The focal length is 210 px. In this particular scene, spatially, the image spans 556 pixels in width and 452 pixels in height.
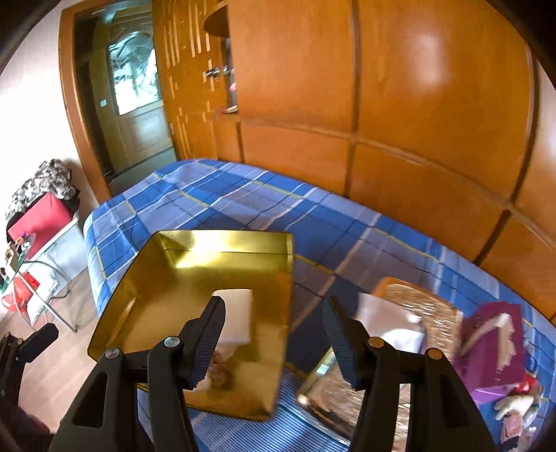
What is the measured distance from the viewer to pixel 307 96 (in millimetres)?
412

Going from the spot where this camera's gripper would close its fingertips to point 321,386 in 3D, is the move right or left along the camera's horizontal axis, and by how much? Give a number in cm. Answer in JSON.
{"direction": "right", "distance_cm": 3.7}

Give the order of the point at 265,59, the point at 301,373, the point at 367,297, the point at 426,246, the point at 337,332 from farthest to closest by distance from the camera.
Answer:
the point at 265,59, the point at 426,246, the point at 301,373, the point at 367,297, the point at 337,332

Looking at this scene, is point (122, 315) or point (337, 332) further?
point (122, 315)

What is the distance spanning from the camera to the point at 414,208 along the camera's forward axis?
0.393 metres

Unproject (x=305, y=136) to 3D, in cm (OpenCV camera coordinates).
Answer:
(8.1, -26.8, 48.7)

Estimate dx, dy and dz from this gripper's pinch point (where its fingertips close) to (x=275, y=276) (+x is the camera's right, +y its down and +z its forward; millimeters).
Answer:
(2, 18, 214)

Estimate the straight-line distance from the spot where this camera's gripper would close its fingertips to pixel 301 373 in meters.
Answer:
0.161

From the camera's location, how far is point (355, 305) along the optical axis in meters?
0.289

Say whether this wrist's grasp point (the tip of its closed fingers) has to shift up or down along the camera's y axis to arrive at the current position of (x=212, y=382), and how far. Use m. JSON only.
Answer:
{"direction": "down", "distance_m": 0.120}

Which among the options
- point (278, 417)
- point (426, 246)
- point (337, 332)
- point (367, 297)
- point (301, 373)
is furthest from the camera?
point (426, 246)

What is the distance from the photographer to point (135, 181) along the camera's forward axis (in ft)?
8.528

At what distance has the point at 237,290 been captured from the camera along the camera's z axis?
0.305 meters

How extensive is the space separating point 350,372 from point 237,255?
329 mm

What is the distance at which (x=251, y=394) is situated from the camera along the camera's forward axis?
0.685 feet

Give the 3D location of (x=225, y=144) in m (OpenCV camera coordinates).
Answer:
(-0.175, -0.363, 0.718)

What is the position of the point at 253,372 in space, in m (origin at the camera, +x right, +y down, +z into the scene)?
(-0.025, 0.161, 0.230)

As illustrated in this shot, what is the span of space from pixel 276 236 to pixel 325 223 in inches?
5.05

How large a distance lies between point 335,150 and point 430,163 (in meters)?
0.224

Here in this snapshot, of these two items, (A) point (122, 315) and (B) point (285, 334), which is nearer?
(B) point (285, 334)

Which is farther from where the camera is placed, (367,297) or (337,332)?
(367,297)

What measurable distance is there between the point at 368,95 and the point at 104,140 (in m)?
3.412

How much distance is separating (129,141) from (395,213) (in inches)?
139.18

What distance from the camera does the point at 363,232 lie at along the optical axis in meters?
0.401

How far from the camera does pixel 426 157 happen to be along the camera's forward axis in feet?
1.038

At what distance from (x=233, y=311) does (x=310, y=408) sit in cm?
16.3

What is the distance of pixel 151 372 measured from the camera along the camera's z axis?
0.056 meters
